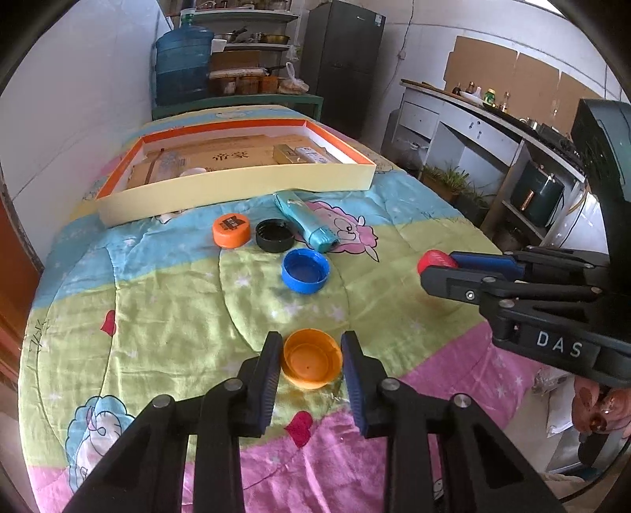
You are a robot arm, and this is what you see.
Is the orange cap at column 312, row 359 set back farther from the camera than the red cap at column 434, row 261? No.
How far apart, point to point, are the black cap at column 275, row 236 and the teal lighter at column 308, row 223? 1.1 inches.
Check whether the cartoon-print quilt at column 166, row 300 lies at a greater depth than the teal lighter at column 308, row 223. No.
How far into the scene is the black cap at column 275, row 236, counting from the camera? 7.1 inches.
